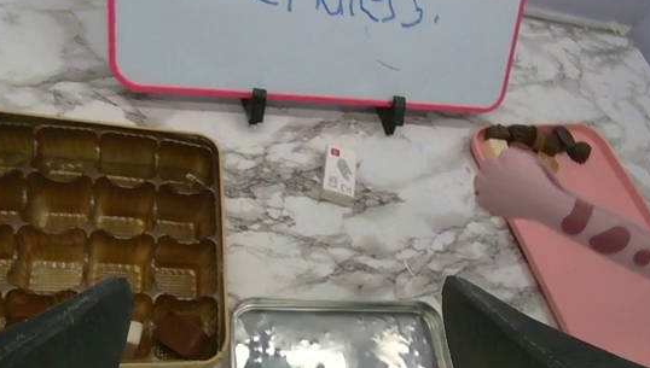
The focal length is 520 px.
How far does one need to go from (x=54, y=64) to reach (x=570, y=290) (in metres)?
0.543

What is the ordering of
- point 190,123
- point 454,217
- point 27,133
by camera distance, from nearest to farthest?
point 27,133, point 190,123, point 454,217

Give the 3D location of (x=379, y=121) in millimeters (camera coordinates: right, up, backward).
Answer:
(59, 67, -576)

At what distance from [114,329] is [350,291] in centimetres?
32.9

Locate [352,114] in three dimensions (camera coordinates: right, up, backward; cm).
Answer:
(2.8, 7.3, -56.6)

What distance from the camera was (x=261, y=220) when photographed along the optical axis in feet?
1.487

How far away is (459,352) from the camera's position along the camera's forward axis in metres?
0.131

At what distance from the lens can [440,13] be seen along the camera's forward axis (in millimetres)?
547

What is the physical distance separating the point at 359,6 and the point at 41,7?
30.0cm

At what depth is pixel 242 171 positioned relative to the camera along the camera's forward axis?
474 mm

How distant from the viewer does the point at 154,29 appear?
1.471 feet

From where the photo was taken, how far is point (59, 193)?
0.367 meters

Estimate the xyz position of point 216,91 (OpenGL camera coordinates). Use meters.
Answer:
(-0.099, 0.084, -0.481)

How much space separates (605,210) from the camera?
0.307 meters

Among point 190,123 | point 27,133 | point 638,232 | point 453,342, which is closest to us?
point 453,342

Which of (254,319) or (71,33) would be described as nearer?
(254,319)

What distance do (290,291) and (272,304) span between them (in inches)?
0.87

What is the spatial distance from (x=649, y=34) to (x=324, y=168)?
2.426 feet

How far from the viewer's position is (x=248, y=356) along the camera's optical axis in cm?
38.2

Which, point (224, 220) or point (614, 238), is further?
point (224, 220)

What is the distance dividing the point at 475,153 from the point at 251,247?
29.2 cm

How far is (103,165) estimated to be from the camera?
39.5cm

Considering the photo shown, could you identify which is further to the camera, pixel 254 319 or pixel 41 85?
pixel 41 85
